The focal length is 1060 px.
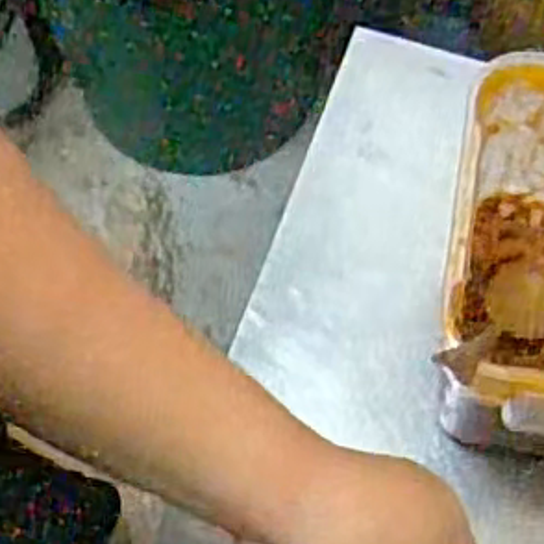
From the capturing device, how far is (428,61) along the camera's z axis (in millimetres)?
761

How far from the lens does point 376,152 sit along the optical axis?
0.742m

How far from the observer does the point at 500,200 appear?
0.643m

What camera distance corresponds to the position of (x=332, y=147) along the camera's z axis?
754 mm

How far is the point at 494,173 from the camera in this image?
0.630 m

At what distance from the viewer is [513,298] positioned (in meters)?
0.602

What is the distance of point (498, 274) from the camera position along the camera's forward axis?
2.021ft

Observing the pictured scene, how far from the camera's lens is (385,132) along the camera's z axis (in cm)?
74.8
